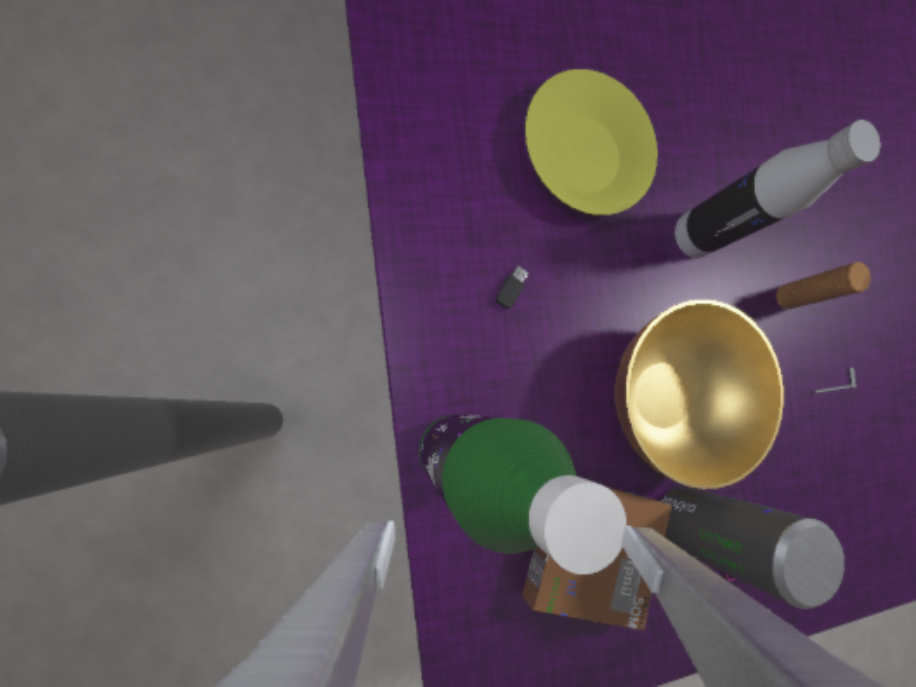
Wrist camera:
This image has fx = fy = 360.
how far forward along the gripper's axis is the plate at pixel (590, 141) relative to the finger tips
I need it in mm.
Approximately 338 mm
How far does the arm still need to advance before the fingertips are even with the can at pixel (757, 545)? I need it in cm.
Approximately 13.8 cm
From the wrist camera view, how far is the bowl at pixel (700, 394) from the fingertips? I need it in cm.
Approximately 37.4 cm
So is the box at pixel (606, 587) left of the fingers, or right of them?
Right
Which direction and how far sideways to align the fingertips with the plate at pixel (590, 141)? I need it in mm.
122 mm to the right
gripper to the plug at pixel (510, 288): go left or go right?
Right
